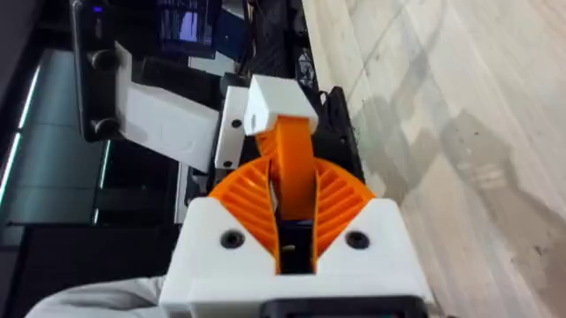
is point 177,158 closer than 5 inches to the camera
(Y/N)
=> N
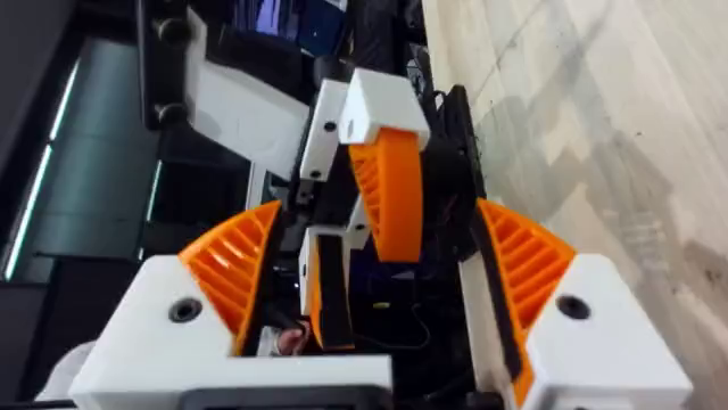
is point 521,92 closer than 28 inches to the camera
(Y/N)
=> Y
